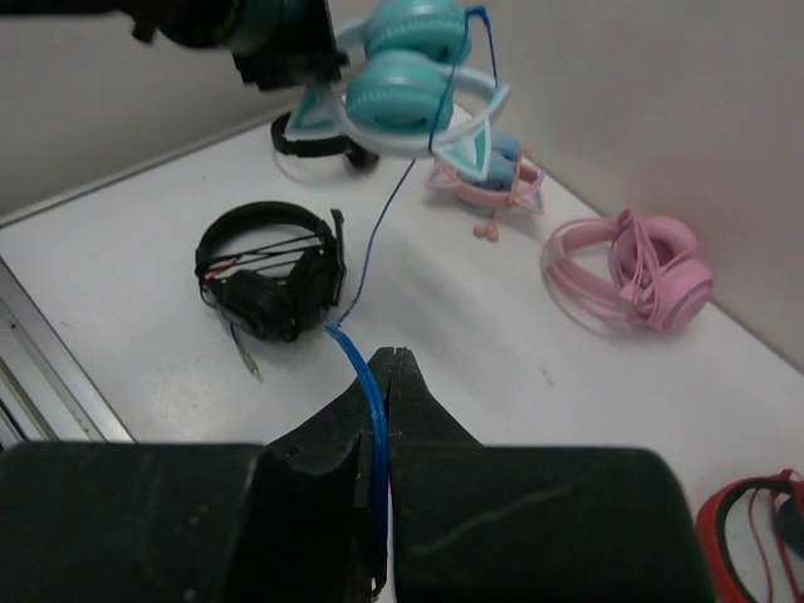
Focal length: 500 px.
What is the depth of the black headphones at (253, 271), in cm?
54.0
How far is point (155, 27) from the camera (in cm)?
22.7
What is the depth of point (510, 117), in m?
0.812
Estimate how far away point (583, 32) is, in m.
0.656
